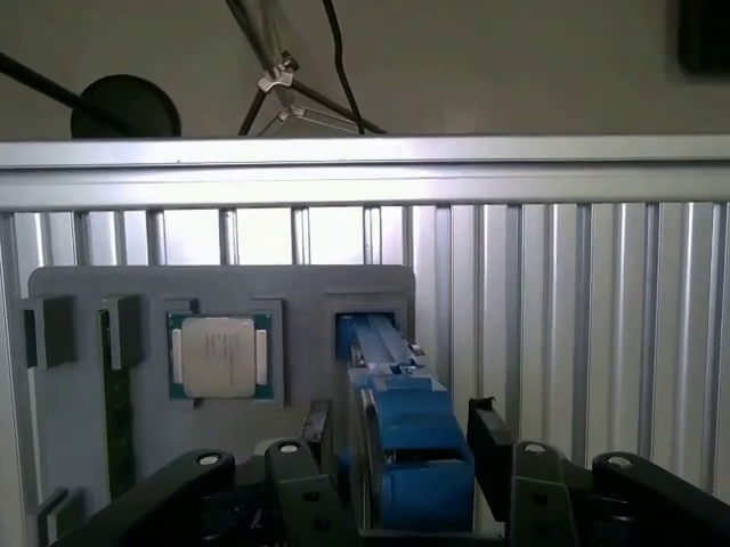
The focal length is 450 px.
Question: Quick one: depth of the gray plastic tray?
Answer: approximately 228 mm

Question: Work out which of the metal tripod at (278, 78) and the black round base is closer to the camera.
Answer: the metal tripod

